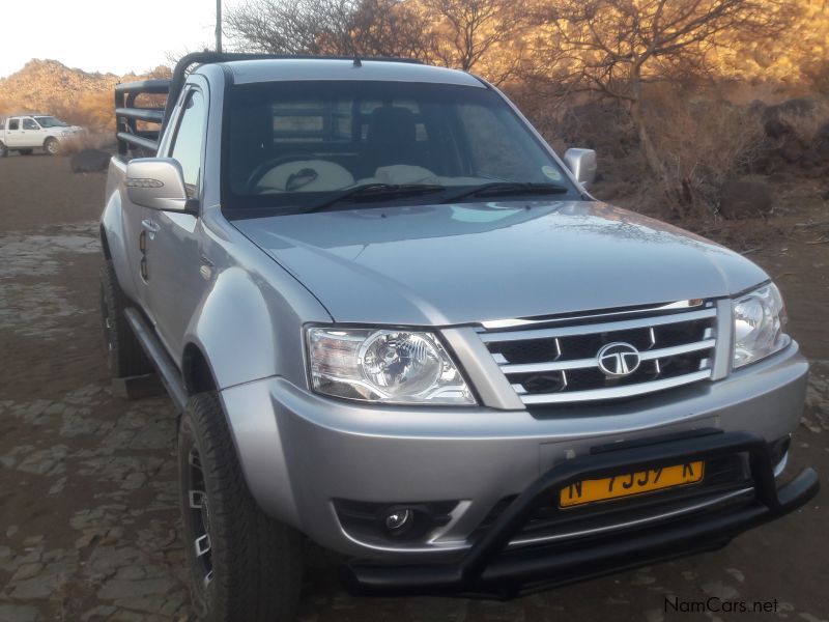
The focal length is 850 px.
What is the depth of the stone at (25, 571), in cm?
299.2
